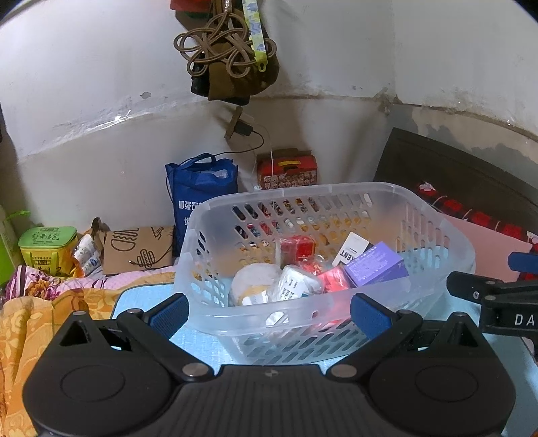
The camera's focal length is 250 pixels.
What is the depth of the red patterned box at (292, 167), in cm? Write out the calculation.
Actual span: about 26.5 cm
Opposite edges: (255, 171), (317, 165)
Span in pixels = sqrt((317 - 255)^2 + (171 - 165)^2) = 62 px
Depth = focal length * actual span / span in pixels = 250 * 26.5 / 62 = 106.9 cm
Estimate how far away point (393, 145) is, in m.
1.088
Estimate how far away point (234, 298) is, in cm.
26.7
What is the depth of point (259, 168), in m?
1.000
